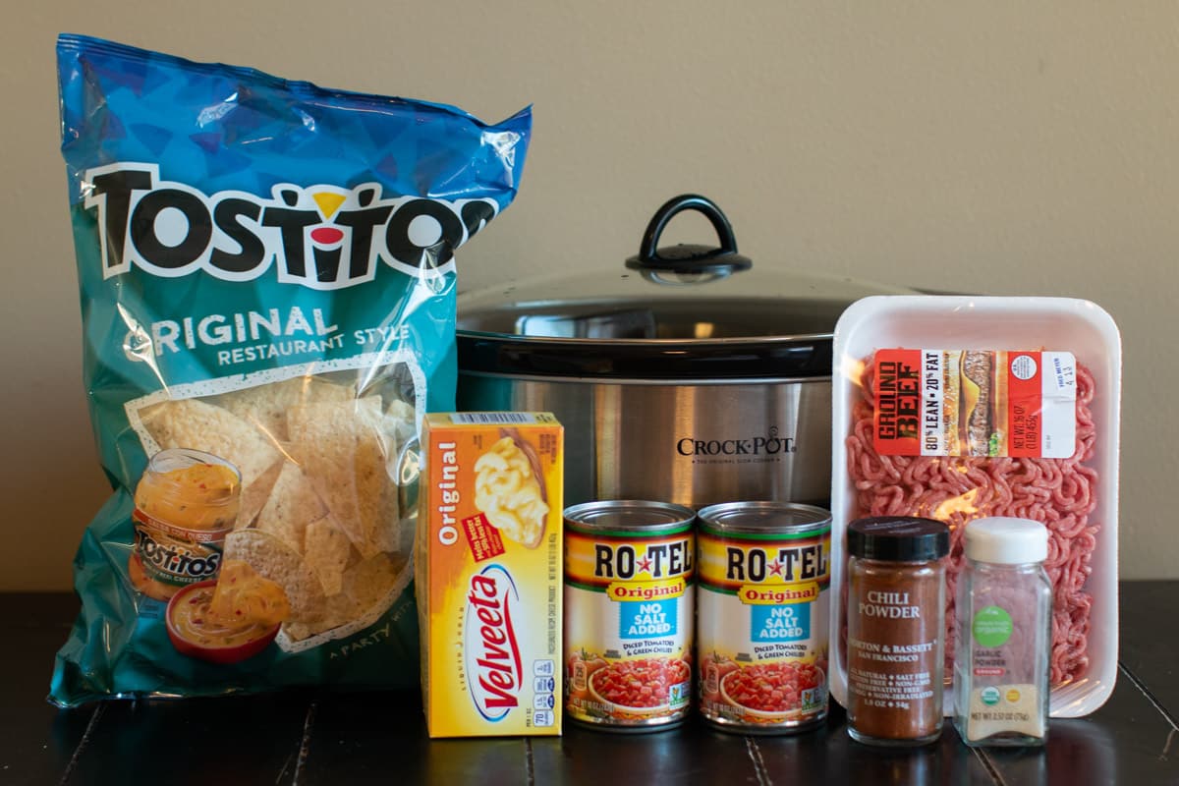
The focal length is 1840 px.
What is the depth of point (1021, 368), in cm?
90.4
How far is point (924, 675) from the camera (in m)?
0.869
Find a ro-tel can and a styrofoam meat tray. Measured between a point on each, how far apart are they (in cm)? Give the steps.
Ro-tel can: at (629, 613), depth ≈ 88.4 cm
Styrofoam meat tray: at (992, 335), depth ≈ 92.9 cm
Gap in the image plane ≈ 22.9 cm
Depth gap = 92.9 − 88.4 = 4.5 cm
Total distance = √(gap in the image plane² + depth gap²) = √(22.9² + 4.5²) = 23.3 cm
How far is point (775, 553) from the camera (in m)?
0.881
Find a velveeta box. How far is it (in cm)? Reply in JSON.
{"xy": [490, 573], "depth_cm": 87.7}
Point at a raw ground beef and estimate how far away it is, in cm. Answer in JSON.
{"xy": [995, 497], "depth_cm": 90.7}
